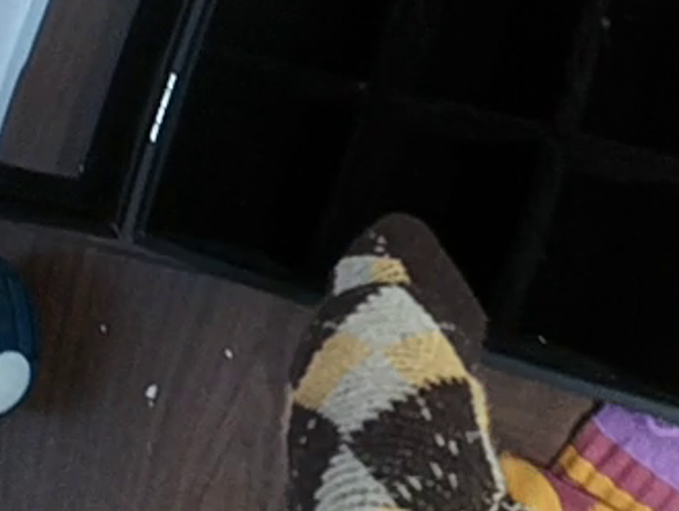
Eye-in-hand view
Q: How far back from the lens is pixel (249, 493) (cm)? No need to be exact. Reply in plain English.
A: The z-distance from the camera to pixel (249, 493) is 35 cm.
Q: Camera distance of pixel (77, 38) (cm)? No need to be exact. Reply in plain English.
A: The distance from the camera to pixel (77, 38) is 40 cm.
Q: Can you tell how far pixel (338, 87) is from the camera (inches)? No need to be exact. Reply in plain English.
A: The distance from the camera to pixel (338, 87) is 12 in.
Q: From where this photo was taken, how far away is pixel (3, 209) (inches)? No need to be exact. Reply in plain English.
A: The camera sees pixel (3, 209) at a depth of 9 in.
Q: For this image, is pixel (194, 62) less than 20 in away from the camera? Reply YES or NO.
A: YES
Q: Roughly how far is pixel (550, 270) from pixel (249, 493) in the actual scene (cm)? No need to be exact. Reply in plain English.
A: From pixel (550, 270) to pixel (249, 493) it is 19 cm.
